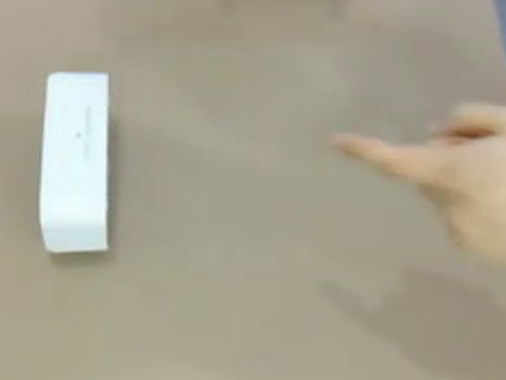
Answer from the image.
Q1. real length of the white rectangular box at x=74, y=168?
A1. 13.8 cm.

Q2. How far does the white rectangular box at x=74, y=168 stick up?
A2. 7.2 cm.

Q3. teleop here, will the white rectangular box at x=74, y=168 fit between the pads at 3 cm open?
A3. Nope.

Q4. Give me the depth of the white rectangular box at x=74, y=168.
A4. 56.7 cm.

